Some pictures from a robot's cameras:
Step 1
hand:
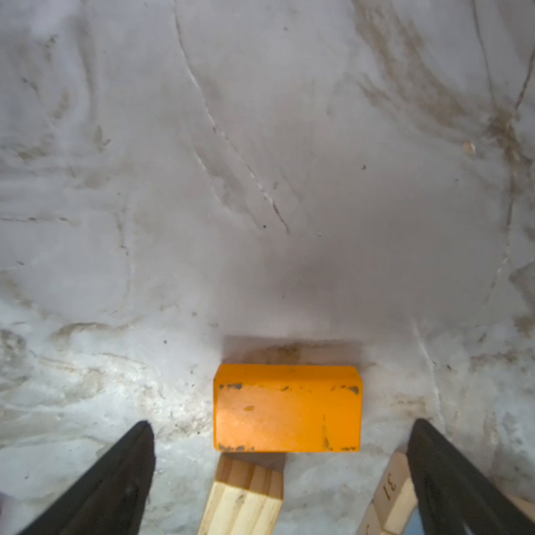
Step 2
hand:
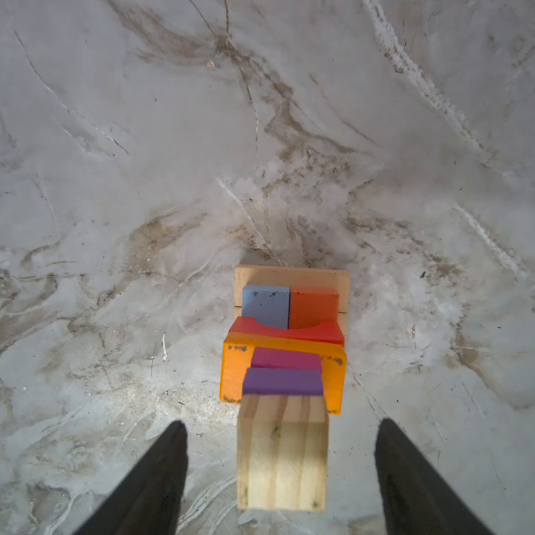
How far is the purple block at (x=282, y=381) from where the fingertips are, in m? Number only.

0.022

